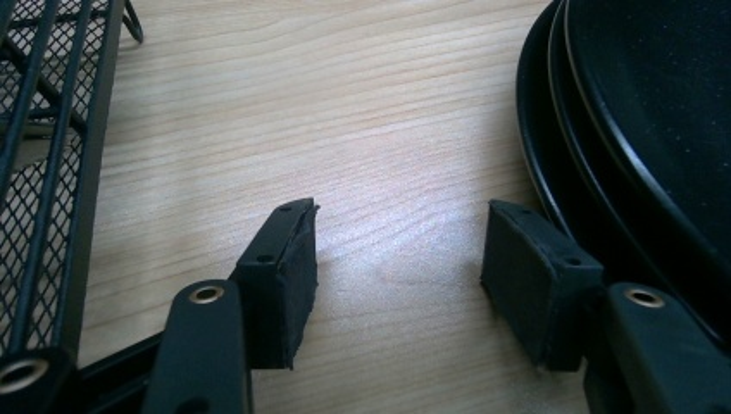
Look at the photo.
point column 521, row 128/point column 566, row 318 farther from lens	Point column 521, row 128
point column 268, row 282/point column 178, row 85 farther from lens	Point column 178, row 85
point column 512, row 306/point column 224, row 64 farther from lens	Point column 224, row 64
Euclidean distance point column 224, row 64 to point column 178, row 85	2 centimeters
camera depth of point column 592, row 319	6 centimeters
